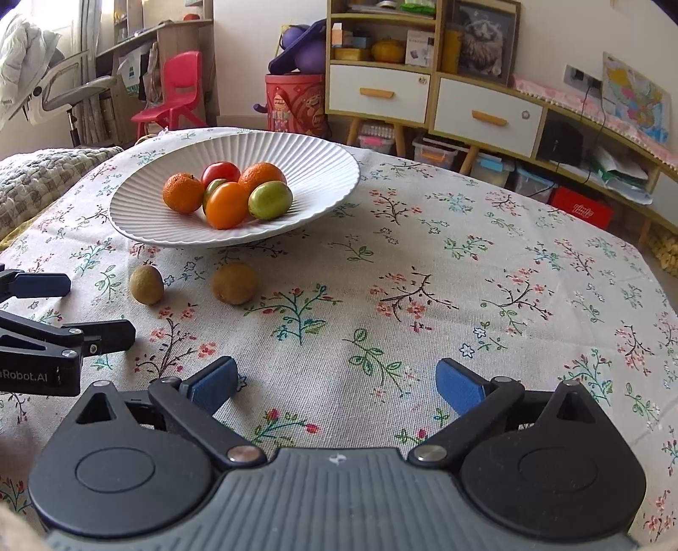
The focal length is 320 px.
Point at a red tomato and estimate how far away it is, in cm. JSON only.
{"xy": [227, 171], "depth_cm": 25.3}
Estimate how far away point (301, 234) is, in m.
0.24
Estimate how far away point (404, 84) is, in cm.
88.6
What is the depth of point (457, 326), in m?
0.18
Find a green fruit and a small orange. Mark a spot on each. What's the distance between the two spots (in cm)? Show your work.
Green fruit: pixel (269, 201), depth ≈ 20.6 cm
Small orange: pixel (182, 192), depth ≈ 21.9 cm
Offset across the image ≈ 7.8 cm
Depth offset = 21.9 - 20.6 = 1.3 cm
Distance = sqrt(offset across the image^2 + depth offset^2) = sqrt(7.8^2 + 1.3^2) = 7.9 cm
